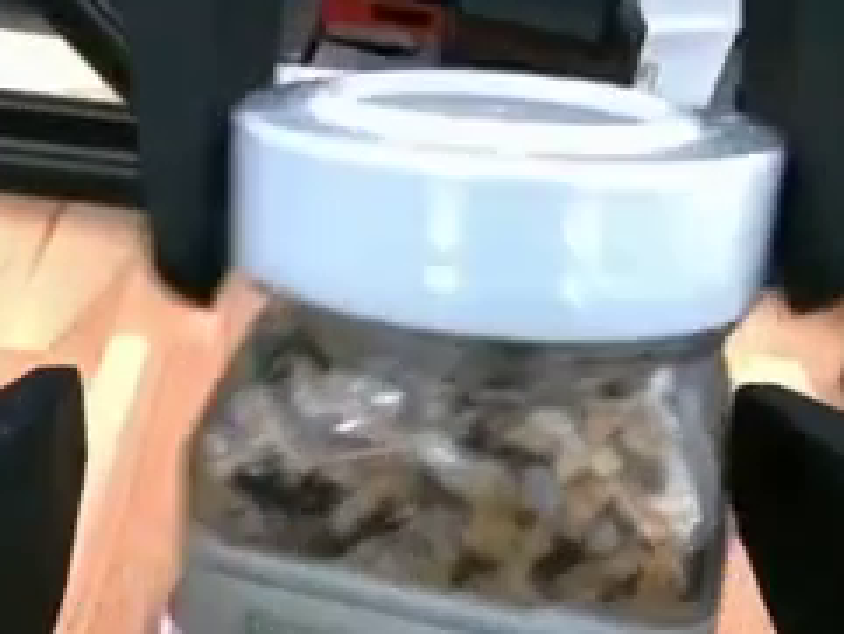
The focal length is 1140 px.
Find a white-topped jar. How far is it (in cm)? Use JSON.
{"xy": [453, 544], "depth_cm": 7.8}
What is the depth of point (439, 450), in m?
0.078
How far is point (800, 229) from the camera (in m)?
0.085
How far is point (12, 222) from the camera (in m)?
0.553
